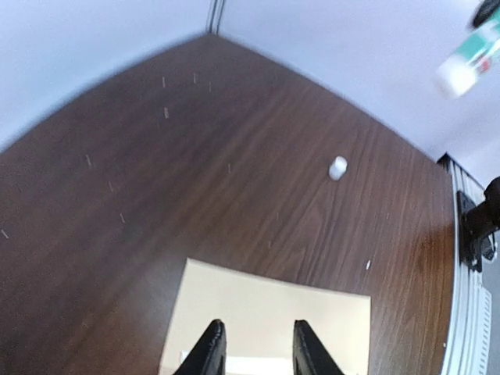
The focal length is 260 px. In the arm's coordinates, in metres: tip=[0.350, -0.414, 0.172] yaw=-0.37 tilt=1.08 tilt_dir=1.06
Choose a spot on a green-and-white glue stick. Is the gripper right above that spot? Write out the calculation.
Green-and-white glue stick: at (458, 73)
Going straight down, the gripper lands at: (217, 349)
Error right in the image ≈ 0.073 m
Error up in the image ≈ 0.086 m
Image right, in the arm's axes = (cos(yaw), sin(yaw)) = (cos(-0.37), sin(-0.37)) = (0.932, -0.362)
Image up, in the arm's axes = (-sin(yaw), cos(yaw)) = (0.362, 0.932)
Move = error right × image right + error up × image up = 0.073 × (0.932, -0.362) + 0.086 × (0.362, 0.932) = (0.099, 0.054) m
Goal = tip + move = (0.350, -0.414) + (0.099, 0.054) = (0.449, -0.360) m
Distance to move = √(0.099² + 0.054²) = 0.113 m
Lined up (within 0.02 m)? 0.113 ≥ 0.02, so no
